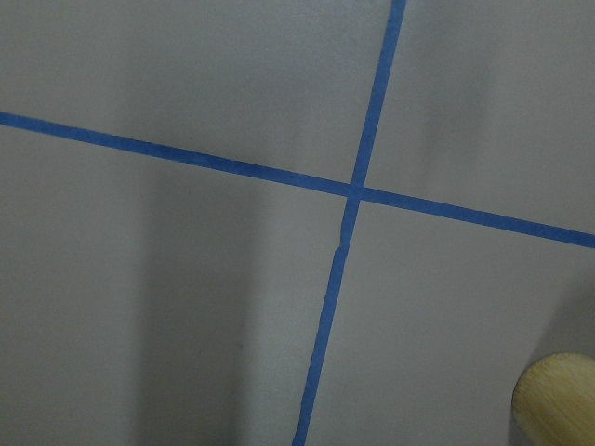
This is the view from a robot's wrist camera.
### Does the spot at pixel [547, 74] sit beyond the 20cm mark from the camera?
yes

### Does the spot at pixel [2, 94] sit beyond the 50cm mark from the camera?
no

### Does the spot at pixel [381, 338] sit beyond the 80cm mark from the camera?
no

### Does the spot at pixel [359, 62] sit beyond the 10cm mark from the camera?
yes

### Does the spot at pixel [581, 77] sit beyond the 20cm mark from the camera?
yes

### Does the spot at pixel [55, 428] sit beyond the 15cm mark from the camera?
yes

